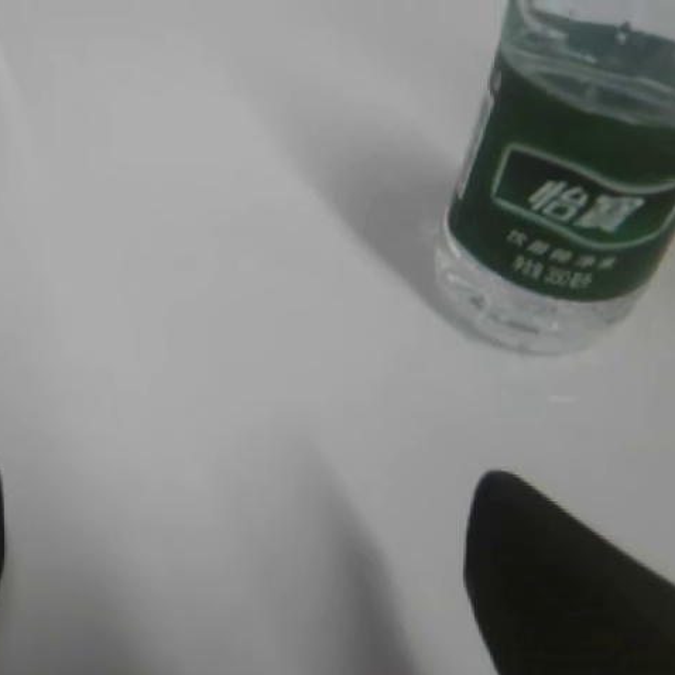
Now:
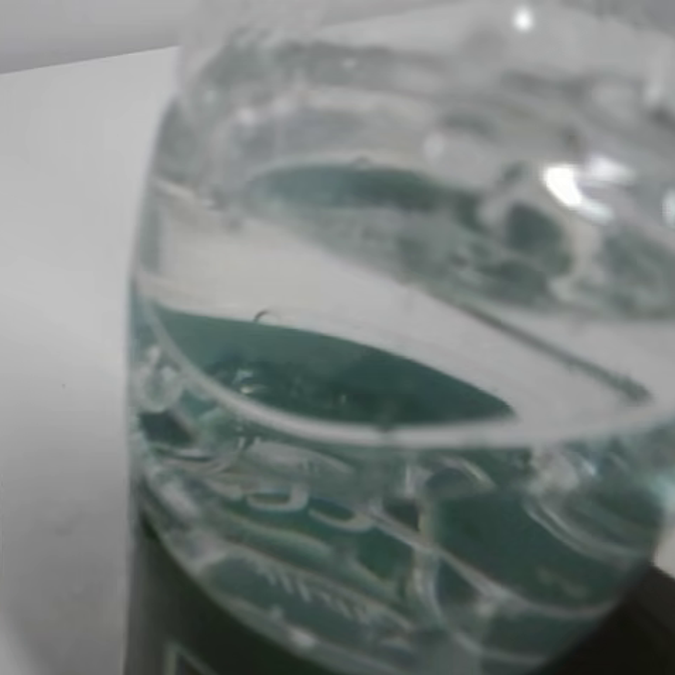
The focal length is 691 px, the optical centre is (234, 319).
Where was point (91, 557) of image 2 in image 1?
[386, 217]
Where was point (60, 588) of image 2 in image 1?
[370, 226]
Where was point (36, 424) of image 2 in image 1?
[351, 155]
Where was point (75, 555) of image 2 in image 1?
[378, 215]
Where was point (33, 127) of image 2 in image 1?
out of view
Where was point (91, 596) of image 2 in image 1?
[387, 232]
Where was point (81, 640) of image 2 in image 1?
[382, 247]
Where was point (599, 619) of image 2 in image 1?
on the gripper
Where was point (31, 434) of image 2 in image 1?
[349, 159]
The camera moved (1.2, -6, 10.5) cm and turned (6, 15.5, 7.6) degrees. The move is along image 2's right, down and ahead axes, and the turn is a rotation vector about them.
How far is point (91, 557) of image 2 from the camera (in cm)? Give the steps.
Match in image 1: (386, 217)
Lens distortion: small
Corrected for the turn = (386, 217) rotated by (-6, -15.5, -7.6) degrees = (187, 285)
Shift in y = 285 - 557 = -272 px
Pixels from centre = 285 - 319 = -34 px
Depth = (focal length * move down - pixels from centre * move ahead) / shift = (691 * (-6) - (-34) * 10.5) / (-272) = (-4146 - (-357)) / (-272) = -3789 / (-272) = 13.9 cm
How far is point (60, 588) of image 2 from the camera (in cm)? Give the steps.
Match in image 1: (370, 226)
Lens distortion: small
Corrected for the turn = (370, 226) rotated by (-6, -15.5, -7.6) degrees = (173, 295)
Shift in y = 295 - 588 = -293 px
Pixels from centre = 295 - 319 = -24 px
Depth = (focal length * move down - pixels from centre * move ahead) / shift = (691 * (-6) - (-24) * 10.5) / (-293) = (-4146 - (-252)) / (-293) = -3894 / (-293) = 13.3 cm
